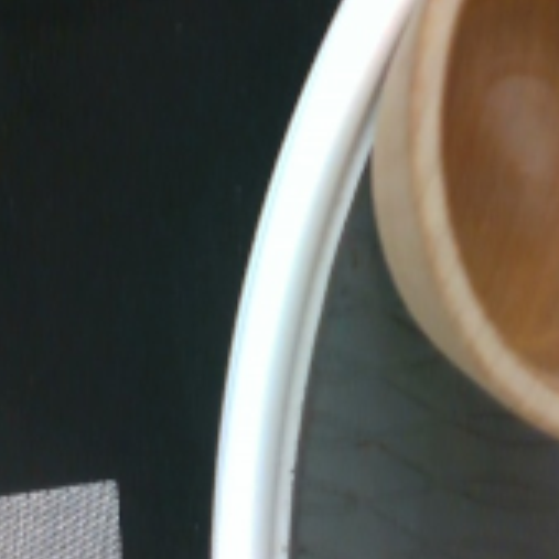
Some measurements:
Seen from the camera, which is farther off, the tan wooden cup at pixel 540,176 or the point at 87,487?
The point at 87,487.

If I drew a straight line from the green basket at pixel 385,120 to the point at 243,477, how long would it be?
Not in this picture.

